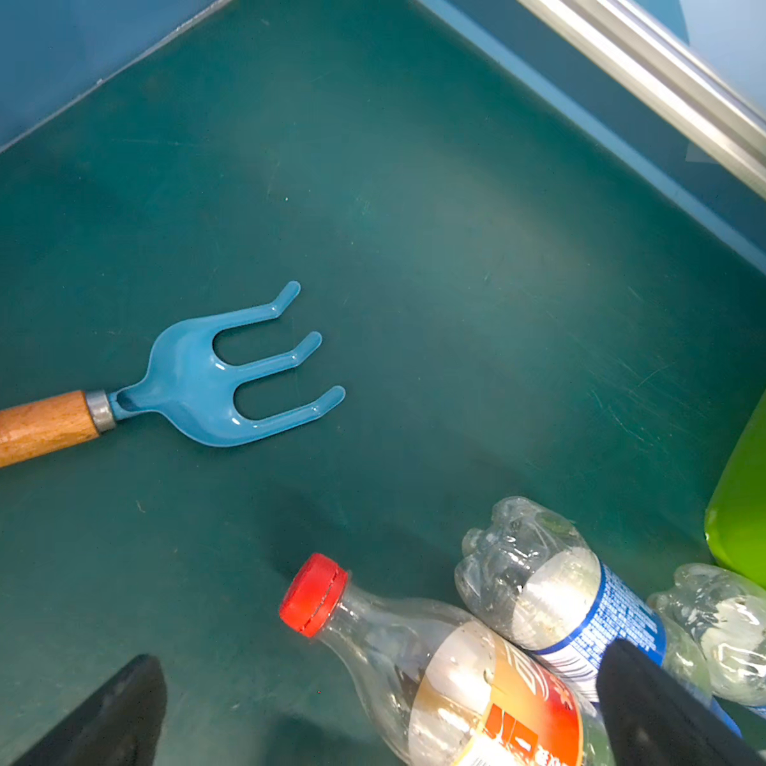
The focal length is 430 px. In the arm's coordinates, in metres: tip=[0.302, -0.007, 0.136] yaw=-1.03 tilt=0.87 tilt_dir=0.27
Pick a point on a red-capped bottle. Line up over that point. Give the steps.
Red-capped bottle: at (465, 703)
Spot straight below the gripper: (303, 637)
Error right in the image ≈ 0.060 m
Error up in the image ≈ -0.022 m
Image right, in the arm's axes = (cos(yaw), sin(yaw)) = (cos(-1.03), sin(-1.03)) = (0.515, -0.857)
Image up, in the arm's axes = (-sin(yaw), cos(yaw)) = (0.857, 0.515)
Move = error right · image right + error up · image up = 0.060 · (0.515, -0.857) + (-0.022) · (0.857, 0.515) = (0.012, -0.063) m
New position = tip + move = (0.302, -0.007) + (0.012, -0.063) = (0.314, -0.070) m
Distance to move = √(0.012² + (-0.063)²) = 0.064 m
Lined up before moving (within 0.02 m)? 0.064 ≥ 0.02, so no
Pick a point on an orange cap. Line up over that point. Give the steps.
Orange cap: at (320, 583)
Spot straight below the gripper: (303, 637)
Error right in the image ≈ 0.005 m
Error up in the image ≈ 0.018 m
Image right, in the arm's axes = (cos(yaw), sin(yaw)) = (cos(-1.03), sin(-1.03)) = (0.515, -0.857)
Image up, in the arm's axes = (-sin(yaw), cos(yaw)) = (0.857, 0.515)
Move = error right · image right + error up · image up = 0.005 · (0.515, -0.857) + 0.018 · (0.857, 0.515) = (0.018, 0.005) m
New position = tip + move = (0.302, -0.007) + (0.018, 0.005) = (0.320, -0.002) m
Distance to move = √(0.018² + 0.005²) = 0.019 m
Lined up before moving (within 0.02 m)? 0.019 < 0.02, so yes
